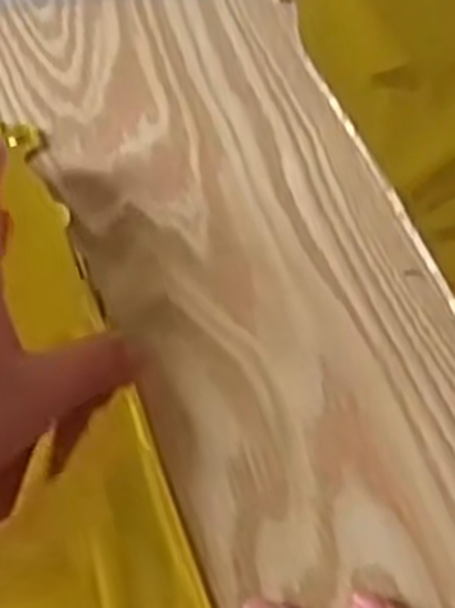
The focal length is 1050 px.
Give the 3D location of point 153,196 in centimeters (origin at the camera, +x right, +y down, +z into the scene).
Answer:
(-3.1, -4.6, 44.3)

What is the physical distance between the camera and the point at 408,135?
476mm

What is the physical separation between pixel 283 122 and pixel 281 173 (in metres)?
0.03

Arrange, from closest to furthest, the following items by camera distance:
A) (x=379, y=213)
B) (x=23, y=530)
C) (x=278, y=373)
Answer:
(x=23, y=530) → (x=278, y=373) → (x=379, y=213)

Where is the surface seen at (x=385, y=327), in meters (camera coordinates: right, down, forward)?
(0.062, 0.009, 0.427)

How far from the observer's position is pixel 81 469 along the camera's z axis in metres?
0.38

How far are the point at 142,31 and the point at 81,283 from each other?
0.477 ft

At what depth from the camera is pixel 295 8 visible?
51.0 cm

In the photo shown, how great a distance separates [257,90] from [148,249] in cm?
10.5

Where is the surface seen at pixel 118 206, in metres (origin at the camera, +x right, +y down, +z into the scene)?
(-0.046, -0.041, 0.437)

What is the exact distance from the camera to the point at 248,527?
1.232ft

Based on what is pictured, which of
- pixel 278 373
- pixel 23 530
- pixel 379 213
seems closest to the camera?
pixel 23 530

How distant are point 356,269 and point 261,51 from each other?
125 millimetres

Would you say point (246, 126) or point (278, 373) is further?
point (246, 126)

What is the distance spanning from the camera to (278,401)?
0.40m

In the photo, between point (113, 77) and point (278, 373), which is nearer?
point (278, 373)

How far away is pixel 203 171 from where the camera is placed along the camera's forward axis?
0.45 meters

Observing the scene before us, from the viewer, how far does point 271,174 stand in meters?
0.46

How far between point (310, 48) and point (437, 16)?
6.7cm

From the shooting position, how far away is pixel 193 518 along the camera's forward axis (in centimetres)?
37.4

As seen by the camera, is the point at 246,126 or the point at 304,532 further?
the point at 246,126

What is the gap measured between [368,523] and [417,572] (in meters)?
0.02

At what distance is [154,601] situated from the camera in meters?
0.36
